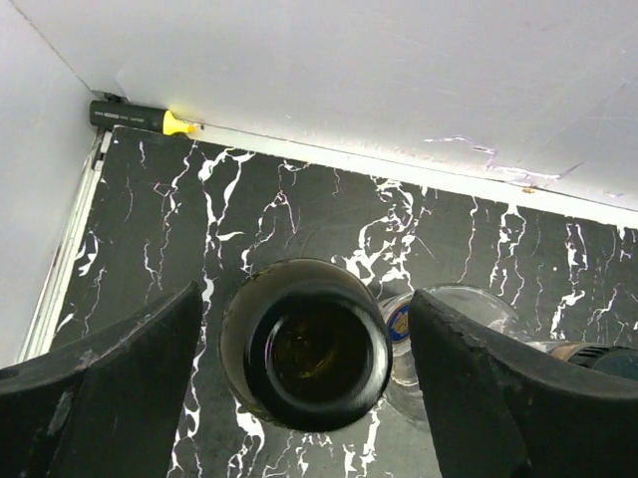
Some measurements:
> which is deeper the point at (557, 420) or the point at (188, 264)
A. the point at (188, 264) B. the point at (557, 420)
A
> which is deeper the point at (31, 227) or the point at (443, 448)
A. the point at (31, 227) B. the point at (443, 448)
A
> which is deeper the point at (577, 226) or the point at (8, 319)
A. the point at (577, 226) B. the point at (8, 319)
A
> What distance separates the point at (415, 349) from the camera?
A. 9 centimetres B. 14 centimetres
B
